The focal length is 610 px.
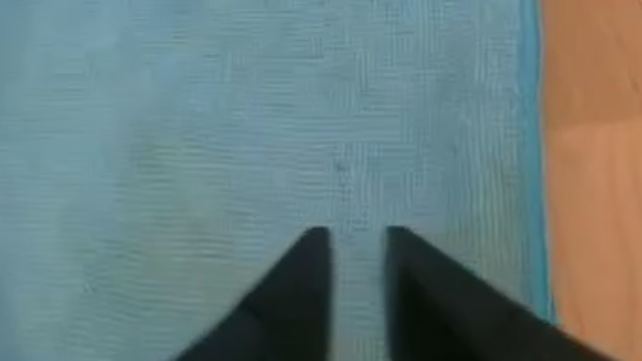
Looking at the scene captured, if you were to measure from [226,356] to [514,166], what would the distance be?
11.5 cm

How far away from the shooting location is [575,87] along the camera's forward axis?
166mm

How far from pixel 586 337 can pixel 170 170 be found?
0.115m

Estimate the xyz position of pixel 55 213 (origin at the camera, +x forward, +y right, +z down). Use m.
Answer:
(0.176, -0.078, 0.010)

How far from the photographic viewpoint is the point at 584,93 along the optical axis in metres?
0.165

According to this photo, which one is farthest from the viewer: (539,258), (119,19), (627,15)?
(119,19)

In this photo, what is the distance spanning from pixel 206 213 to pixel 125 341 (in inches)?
1.55

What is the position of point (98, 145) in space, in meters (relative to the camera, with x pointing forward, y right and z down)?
(0.183, -0.068, -0.011)

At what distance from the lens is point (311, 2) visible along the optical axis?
194 mm

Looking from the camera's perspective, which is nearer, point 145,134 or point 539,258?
point 539,258

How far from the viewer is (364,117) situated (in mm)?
172

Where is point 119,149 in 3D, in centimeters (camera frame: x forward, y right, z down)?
(18.2, -6.1, -0.9)

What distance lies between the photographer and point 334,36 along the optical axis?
7.33 inches

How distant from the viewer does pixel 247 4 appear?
0.198 meters

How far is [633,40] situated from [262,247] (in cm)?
11.6

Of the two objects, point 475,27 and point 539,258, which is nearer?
point 539,258

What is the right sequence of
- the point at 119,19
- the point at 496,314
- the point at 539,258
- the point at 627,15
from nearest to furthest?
the point at 496,314, the point at 539,258, the point at 627,15, the point at 119,19

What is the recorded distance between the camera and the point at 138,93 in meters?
0.190

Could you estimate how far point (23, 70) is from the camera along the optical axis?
0.200 m

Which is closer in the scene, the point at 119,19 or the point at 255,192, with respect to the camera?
the point at 255,192

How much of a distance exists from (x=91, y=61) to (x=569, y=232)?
15.3cm

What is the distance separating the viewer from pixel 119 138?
0.183 meters
